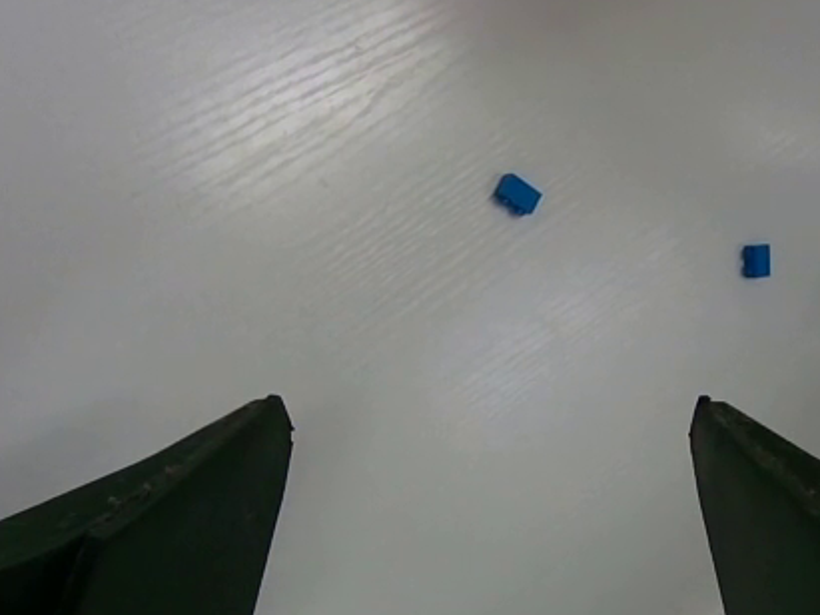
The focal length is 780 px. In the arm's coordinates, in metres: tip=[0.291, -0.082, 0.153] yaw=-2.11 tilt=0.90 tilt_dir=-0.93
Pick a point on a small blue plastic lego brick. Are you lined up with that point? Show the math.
Small blue plastic lego brick: pixel (517, 196)
Going straight down, the gripper lands at: (323, 354)
Offset right in the image: about 0.077 m
Offset up in the image: about 0.060 m
Image right, in the arm's axes = (cos(yaw), sin(yaw)) = (cos(-2.11), sin(-2.11)) = (-0.513, -0.858)
Image up, in the arm's axes = (-sin(yaw), cos(yaw)) = (0.858, -0.513)
Move = offset right * image right + offset up * image up = 0.077 * (-0.513, -0.858) + 0.060 * (0.858, -0.513) = (0.012, -0.097) m
New position = tip + move = (0.291, -0.082) + (0.012, -0.097) = (0.303, -0.179) m
Length of the move = sqrt(0.012^2 + (-0.097)^2) = 0.098 m
Lined up (within 0.02 m)? 0.098 >= 0.02, so no
